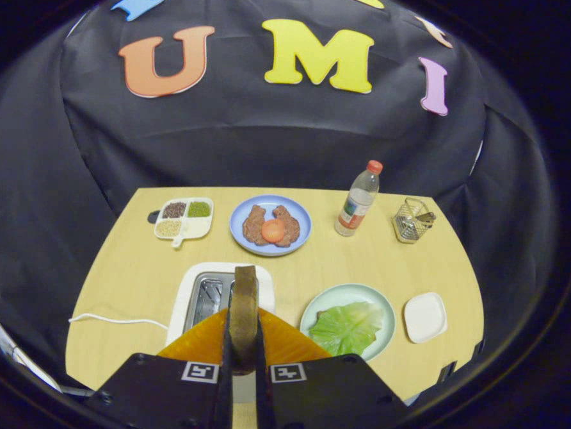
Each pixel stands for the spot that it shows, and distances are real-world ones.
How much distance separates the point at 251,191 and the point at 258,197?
0.082 meters

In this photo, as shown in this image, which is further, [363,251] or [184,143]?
[184,143]

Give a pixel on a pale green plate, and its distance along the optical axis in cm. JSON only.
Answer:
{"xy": [350, 293], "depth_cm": 39.4}

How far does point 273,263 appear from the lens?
451 mm

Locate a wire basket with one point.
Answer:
(412, 220)

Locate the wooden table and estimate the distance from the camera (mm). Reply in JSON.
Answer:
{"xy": [134, 286], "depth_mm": 332}

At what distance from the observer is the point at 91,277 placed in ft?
1.013

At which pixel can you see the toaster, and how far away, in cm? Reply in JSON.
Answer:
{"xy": [207, 292], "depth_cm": 24.5}

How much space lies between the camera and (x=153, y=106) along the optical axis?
1.532 feet

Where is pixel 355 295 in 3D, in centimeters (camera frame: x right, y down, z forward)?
(15.8, 19.5, 39.3)

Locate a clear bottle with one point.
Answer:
(360, 200)

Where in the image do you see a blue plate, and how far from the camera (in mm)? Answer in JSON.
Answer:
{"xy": [271, 224], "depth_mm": 504}

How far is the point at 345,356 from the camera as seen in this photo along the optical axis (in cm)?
6.6

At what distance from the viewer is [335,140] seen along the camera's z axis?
67.5 centimetres

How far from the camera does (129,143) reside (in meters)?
0.529

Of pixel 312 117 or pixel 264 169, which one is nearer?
pixel 312 117

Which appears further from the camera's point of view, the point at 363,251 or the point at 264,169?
the point at 264,169

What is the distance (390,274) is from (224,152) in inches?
26.14

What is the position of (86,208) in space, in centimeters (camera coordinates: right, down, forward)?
(-77.1, -3.5, 52.0)

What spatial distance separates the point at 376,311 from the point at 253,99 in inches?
28.53

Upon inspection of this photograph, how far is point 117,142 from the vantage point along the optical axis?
0.507 meters

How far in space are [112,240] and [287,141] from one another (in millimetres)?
658

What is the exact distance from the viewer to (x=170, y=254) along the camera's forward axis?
426mm
